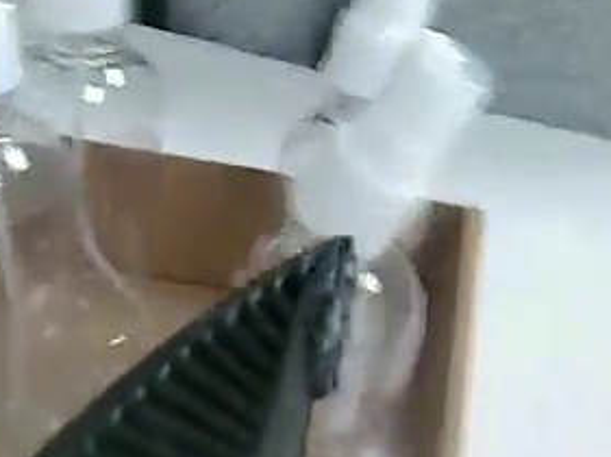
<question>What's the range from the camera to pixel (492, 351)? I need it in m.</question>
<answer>0.392 m.</answer>
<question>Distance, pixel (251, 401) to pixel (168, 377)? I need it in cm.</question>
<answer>0.9 cm.</answer>
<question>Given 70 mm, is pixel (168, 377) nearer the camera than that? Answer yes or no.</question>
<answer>No.</answer>
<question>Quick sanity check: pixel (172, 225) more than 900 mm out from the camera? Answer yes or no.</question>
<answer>No.</answer>
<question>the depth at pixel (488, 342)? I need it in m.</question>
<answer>0.396 m.</answer>
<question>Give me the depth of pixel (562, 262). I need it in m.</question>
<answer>0.445 m.</answer>
